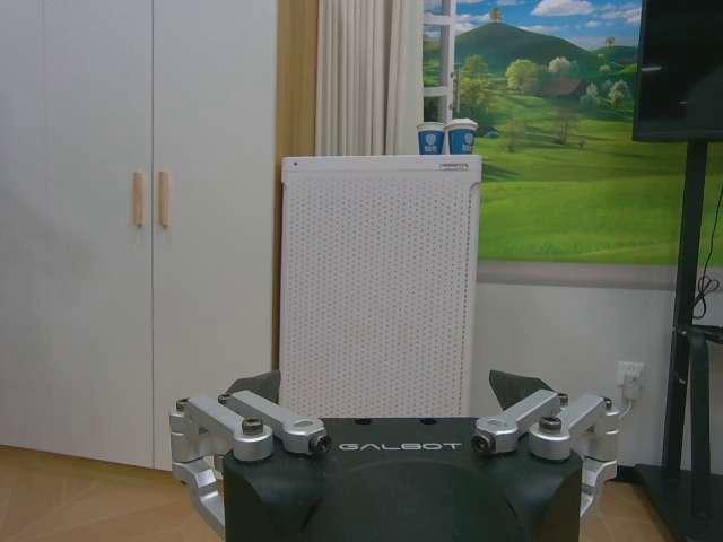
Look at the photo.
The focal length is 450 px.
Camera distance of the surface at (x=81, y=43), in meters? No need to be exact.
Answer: It's 1.34 m away.
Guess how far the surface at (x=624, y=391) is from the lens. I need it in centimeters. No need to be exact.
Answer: 152 cm, roughly.
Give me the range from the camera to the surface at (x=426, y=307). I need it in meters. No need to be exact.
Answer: It's roughly 1.19 m from the lens.
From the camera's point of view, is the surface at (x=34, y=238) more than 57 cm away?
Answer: yes
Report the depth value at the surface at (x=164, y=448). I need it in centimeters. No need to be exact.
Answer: It's about 136 cm away.
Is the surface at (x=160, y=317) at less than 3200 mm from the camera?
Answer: yes
